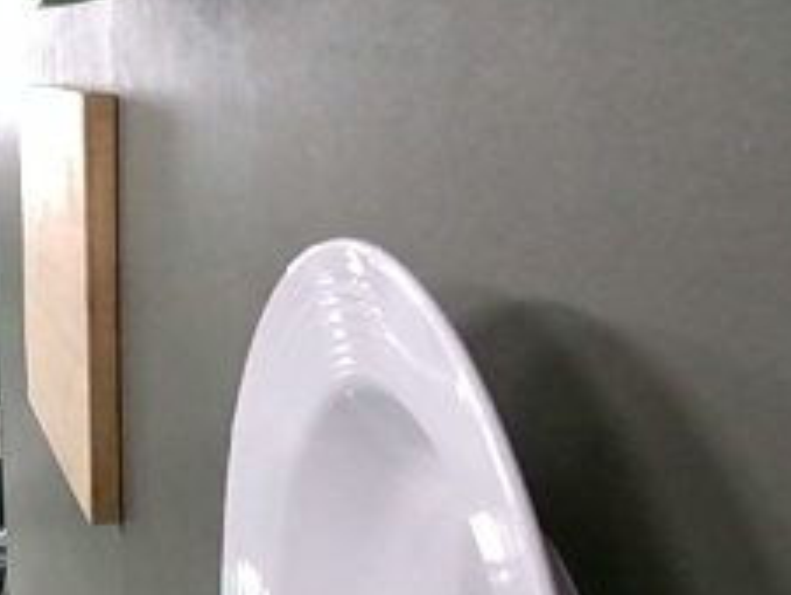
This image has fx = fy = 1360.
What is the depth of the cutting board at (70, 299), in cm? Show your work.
Physical span ≈ 23.8 cm
Edges: (67, 92), (73, 494)
Apparent span = sqrt((73 - 67)^2 + (494 - 92)^2) = 402 px
Distance from the camera = focal length * physical span / apparent span = 1360 * 23.8 / 402 = 80.5 cm
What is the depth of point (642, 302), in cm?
24.3
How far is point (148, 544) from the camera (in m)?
0.673
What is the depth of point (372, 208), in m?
0.366
